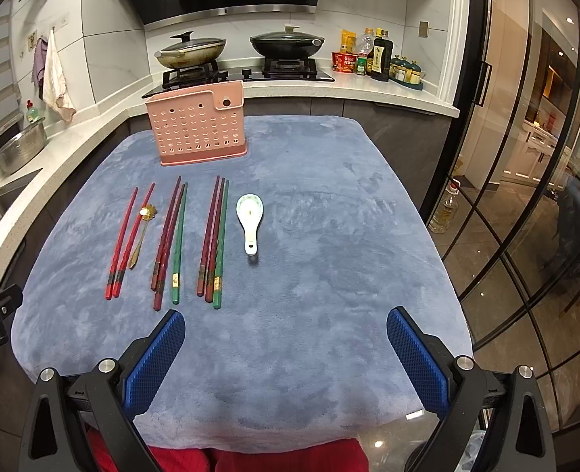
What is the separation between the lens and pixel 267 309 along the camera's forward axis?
25.7cm

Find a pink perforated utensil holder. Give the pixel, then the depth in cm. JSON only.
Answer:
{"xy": [197, 124], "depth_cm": 40.9}

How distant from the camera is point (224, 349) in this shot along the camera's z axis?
224 mm

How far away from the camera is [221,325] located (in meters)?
0.24

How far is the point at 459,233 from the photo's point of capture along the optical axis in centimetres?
102.8

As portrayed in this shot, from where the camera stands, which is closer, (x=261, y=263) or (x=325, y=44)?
(x=261, y=263)

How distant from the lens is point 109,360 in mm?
64

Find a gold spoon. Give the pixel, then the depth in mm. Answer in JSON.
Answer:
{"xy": [141, 231], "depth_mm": 333}

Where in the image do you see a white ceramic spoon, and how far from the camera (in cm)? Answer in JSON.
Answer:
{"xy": [250, 219], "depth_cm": 33.8}

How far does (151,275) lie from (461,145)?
1284 mm

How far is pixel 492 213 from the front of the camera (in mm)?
1580

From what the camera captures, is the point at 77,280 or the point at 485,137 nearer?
the point at 77,280

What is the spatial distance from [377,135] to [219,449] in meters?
1.03

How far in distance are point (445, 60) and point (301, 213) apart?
3.476 feet

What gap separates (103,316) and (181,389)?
14.4 centimetres

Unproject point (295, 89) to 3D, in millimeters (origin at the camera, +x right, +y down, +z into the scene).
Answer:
(21, -493, 736)

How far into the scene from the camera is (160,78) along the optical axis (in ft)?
3.49

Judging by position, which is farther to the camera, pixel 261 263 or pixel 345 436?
pixel 261 263

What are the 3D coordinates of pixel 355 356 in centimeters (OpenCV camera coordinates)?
(6.5, 11.8, 22.0)

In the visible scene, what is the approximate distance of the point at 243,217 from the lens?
0.34 meters
